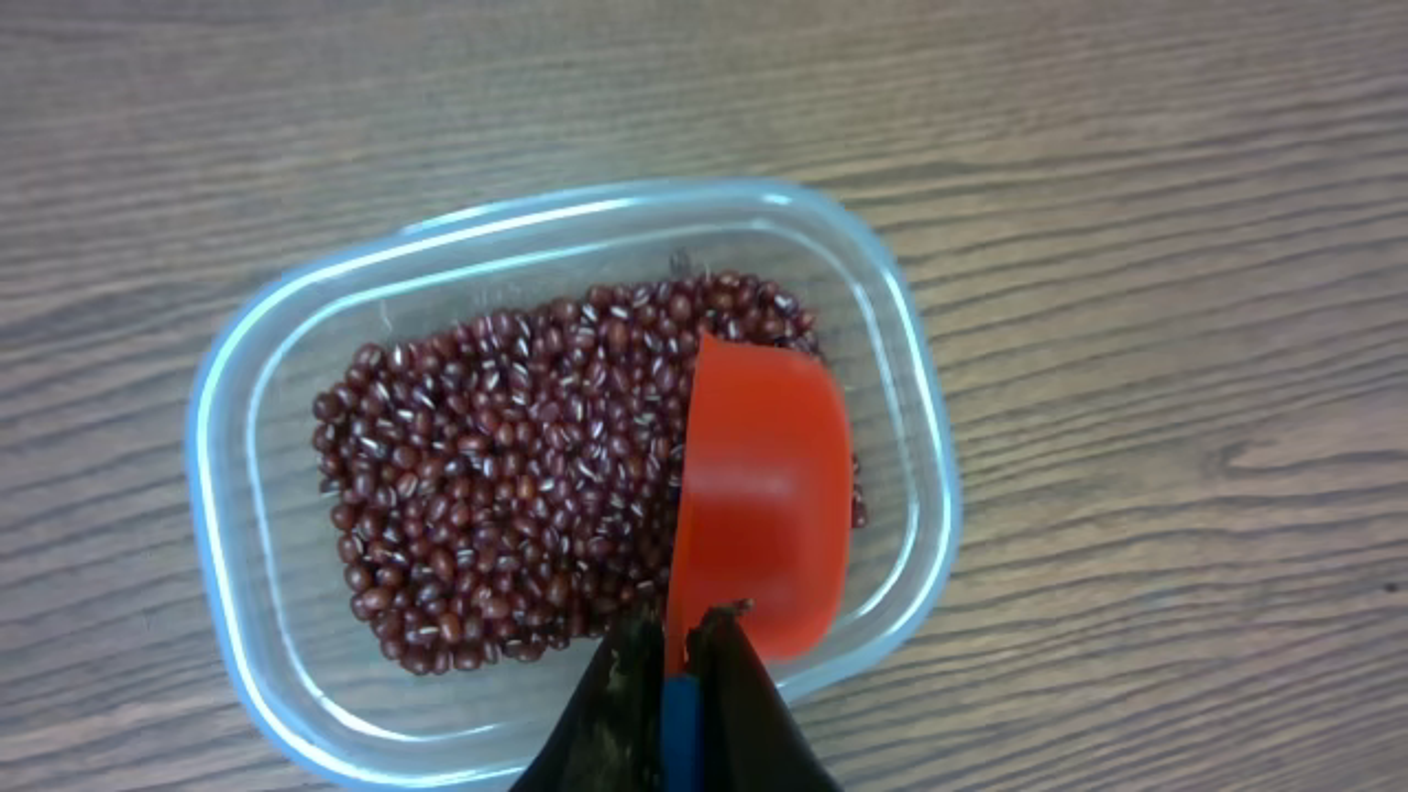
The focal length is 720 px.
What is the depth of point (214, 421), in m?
0.141
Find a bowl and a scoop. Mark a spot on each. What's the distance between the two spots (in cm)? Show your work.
Bowl: at (540, 262), depth ≈ 16.8 cm
Scoop: at (764, 487), depth ≈ 12.0 cm
Difference in the image plane ≈ 6.7 cm
Depth difference = 16.8 - 12.0 = 4.8 cm
Straight-line distance = sqrt(difference in the image plane^2 + depth difference^2) = sqrt(6.7^2 + 4.8^2) = 8.2 cm
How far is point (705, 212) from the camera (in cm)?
16.3
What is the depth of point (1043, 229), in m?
0.252
